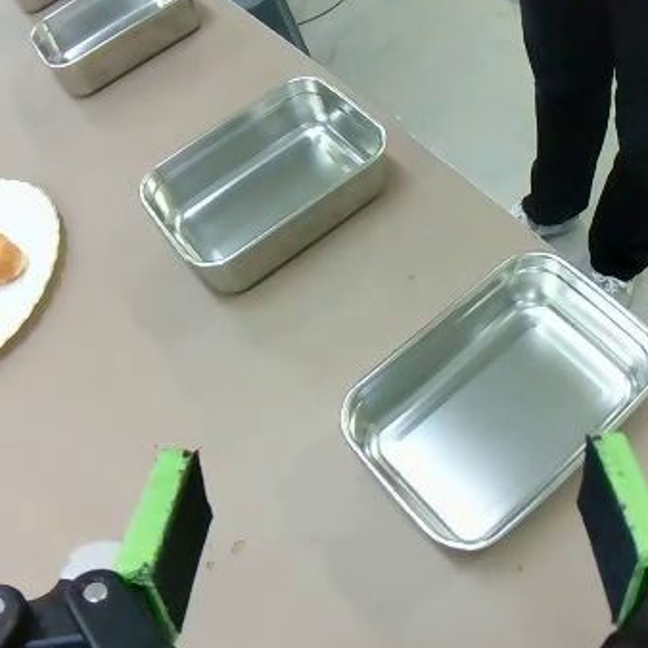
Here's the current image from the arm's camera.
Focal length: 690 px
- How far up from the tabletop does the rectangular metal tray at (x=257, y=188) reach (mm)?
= 53
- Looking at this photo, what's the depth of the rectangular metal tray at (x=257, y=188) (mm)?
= 588
